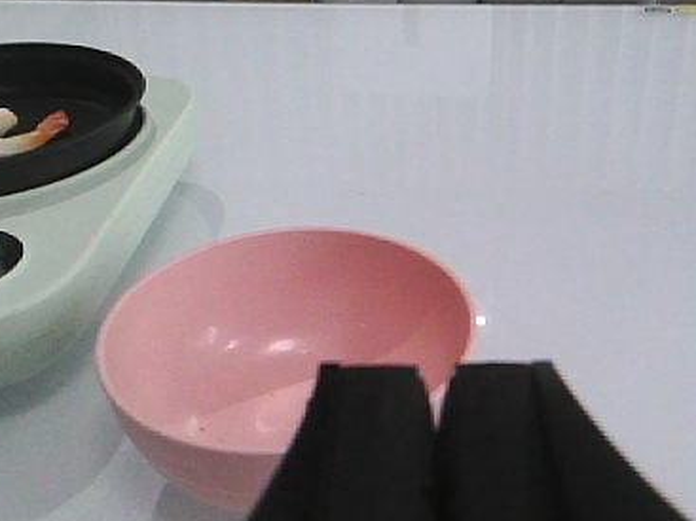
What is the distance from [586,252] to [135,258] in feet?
0.775

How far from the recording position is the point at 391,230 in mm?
516

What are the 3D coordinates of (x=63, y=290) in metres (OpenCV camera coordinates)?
(-0.109, 0.011, 0.374)

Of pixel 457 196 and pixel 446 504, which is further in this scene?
pixel 457 196

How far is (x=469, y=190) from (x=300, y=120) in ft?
0.507

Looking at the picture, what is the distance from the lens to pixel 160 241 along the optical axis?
0.508 meters

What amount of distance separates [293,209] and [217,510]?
221 millimetres

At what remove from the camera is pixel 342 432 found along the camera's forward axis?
99 mm

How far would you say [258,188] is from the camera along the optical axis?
0.561 meters

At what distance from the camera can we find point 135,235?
1.362ft

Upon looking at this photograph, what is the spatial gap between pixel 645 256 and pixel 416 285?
0.169 meters

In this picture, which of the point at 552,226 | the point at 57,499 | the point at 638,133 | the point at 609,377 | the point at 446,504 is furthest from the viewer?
the point at 638,133

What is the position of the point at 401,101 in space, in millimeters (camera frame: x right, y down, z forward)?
(39, -118, 680)

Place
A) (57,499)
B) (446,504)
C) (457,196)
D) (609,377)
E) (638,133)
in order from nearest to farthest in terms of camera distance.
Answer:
(446,504) < (57,499) < (609,377) < (457,196) < (638,133)

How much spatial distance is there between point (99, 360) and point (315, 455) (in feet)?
0.764

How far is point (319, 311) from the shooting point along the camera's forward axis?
0.388 metres

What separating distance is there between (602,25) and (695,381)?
1.707 feet

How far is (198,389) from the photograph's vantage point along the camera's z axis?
14.15 inches

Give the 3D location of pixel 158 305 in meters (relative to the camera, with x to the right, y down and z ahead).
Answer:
(-0.070, 0.016, 0.356)

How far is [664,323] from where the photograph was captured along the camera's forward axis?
16.98 inches

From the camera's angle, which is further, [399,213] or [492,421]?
[399,213]

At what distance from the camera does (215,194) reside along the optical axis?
0.555m

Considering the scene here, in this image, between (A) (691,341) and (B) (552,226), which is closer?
(A) (691,341)
